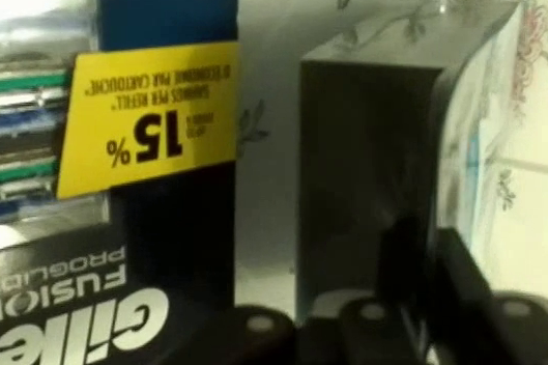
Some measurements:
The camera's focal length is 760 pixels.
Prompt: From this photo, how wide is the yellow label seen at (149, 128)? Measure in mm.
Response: 29

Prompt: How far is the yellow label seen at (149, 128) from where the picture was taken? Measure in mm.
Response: 170

